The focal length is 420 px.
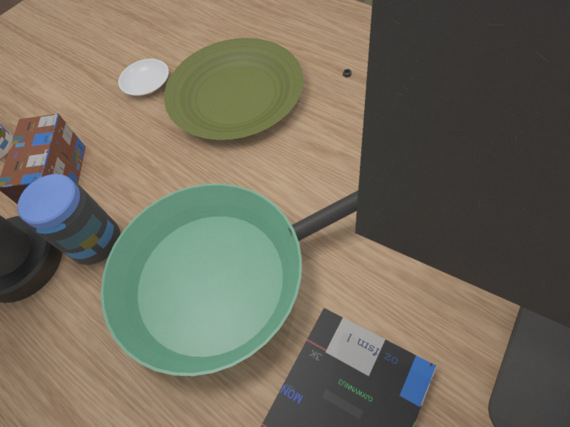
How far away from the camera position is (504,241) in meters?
0.29

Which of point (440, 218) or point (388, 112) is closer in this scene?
point (388, 112)

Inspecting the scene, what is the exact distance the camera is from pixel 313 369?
0.45 metres

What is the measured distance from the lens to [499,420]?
41.1 cm

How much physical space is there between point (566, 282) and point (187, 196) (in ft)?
1.39

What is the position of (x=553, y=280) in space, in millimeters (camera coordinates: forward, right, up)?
(302, 194, -49)

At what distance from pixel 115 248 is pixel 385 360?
346 mm

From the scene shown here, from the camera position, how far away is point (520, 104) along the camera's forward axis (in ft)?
0.66

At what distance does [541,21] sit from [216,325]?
17.00 inches

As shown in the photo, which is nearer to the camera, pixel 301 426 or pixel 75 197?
pixel 301 426

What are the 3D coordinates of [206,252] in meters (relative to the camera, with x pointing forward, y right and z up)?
(0.546, -0.102, -0.052)

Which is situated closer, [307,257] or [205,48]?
[307,257]

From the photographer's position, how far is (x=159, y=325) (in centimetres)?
50.4

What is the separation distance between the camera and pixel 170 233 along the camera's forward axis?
0.57 meters

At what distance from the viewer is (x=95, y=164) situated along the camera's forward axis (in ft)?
2.13

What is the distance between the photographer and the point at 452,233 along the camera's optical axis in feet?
1.05

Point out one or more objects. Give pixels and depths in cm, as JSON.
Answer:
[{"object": "box", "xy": [40, 154], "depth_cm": 56.7}, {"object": "plate", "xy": [234, 88], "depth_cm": 69.3}, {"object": "pan", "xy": [206, 277], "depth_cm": 52.9}, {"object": "bowl", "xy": [143, 77], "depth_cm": 73.3}]

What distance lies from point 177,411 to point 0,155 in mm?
503
